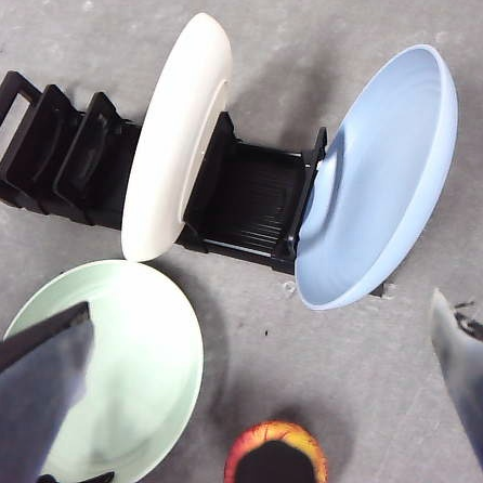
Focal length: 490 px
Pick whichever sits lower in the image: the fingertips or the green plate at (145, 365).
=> The green plate at (145, 365).
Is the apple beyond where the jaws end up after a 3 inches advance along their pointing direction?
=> Yes.
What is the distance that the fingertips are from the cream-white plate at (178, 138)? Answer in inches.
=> Approx. 7.5 inches.
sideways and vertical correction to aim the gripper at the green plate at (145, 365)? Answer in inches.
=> 4.2 inches left, 8.0 inches down.
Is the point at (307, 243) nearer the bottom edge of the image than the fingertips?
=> No.
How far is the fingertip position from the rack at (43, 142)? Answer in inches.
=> Approx. 15.9 inches.
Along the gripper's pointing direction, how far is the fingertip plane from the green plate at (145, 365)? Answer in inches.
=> Approx. 9.5 inches.
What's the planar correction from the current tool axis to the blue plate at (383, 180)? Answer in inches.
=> 3.4 inches right, 1.2 inches down.
